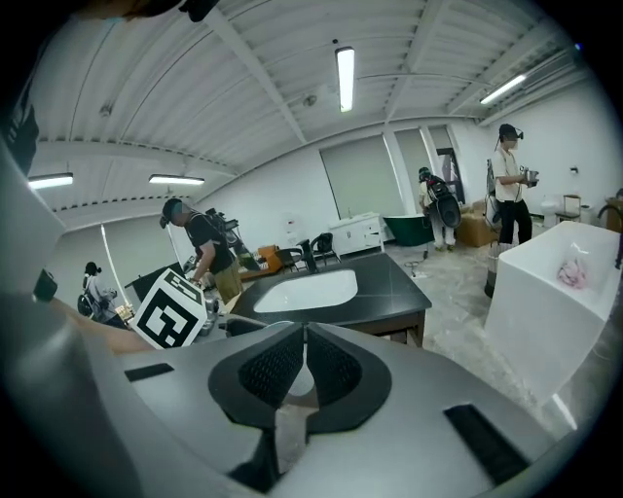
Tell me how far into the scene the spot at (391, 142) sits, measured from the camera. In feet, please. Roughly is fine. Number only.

9

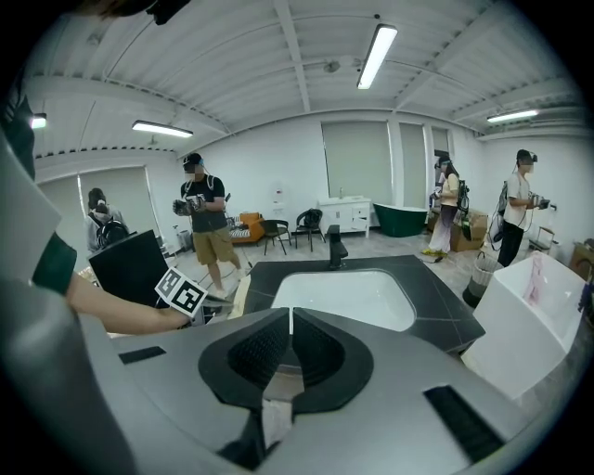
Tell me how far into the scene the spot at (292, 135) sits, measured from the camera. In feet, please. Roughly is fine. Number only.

9

